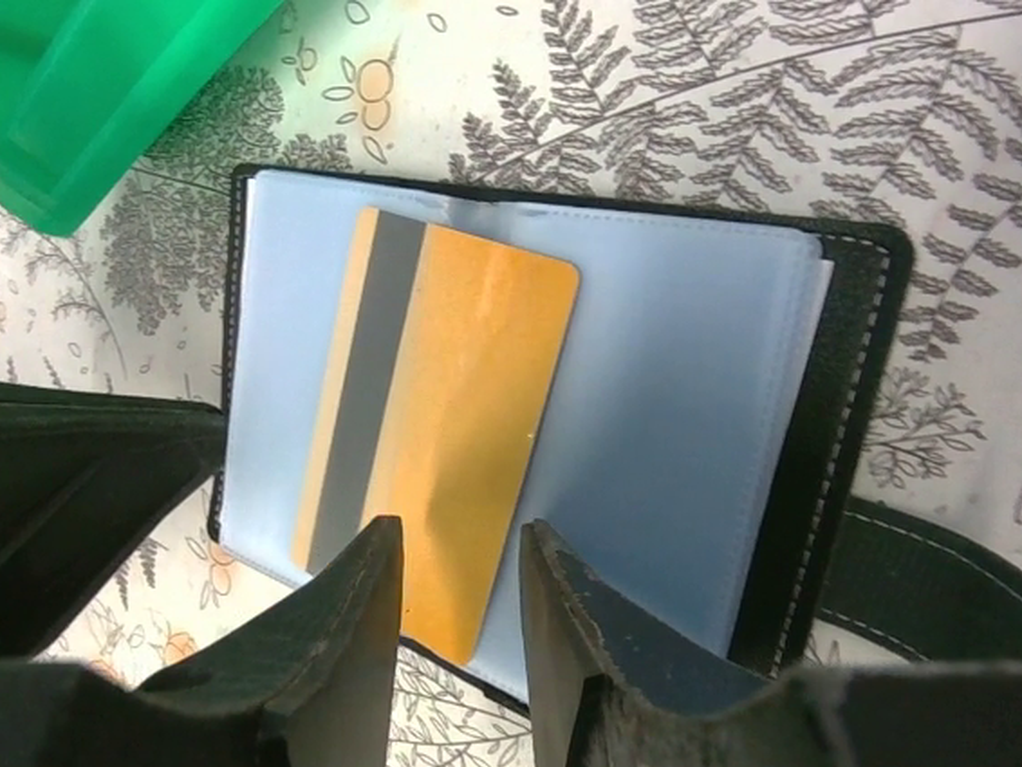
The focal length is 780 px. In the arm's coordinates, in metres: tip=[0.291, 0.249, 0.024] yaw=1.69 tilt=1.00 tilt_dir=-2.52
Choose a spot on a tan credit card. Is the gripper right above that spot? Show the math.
Tan credit card: at (454, 298)
Spot straight below the gripper: (489, 531)
Error right in the picture ≈ -0.007 m
Error up in the picture ≈ 0.046 m
Picture right, in the arm's axes = (cos(yaw), sin(yaw)) = (cos(1.69), sin(1.69)) = (-0.119, 0.993)
Picture up, in the arm's axes = (-sin(yaw), cos(yaw)) = (-0.993, -0.119)
Move = error right * picture right + error up * picture up = -0.007 * (-0.119, 0.993) + 0.046 * (-0.993, -0.119) = (-0.045, -0.012) m
Target = tip + move = (0.291, 0.249) + (-0.045, -0.012) = (0.246, 0.237) m
Distance to move = sqrt((-0.045)^2 + (-0.012)^2) = 0.047 m
Lined up (within 0.02 m)? 0.047 >= 0.02, so no
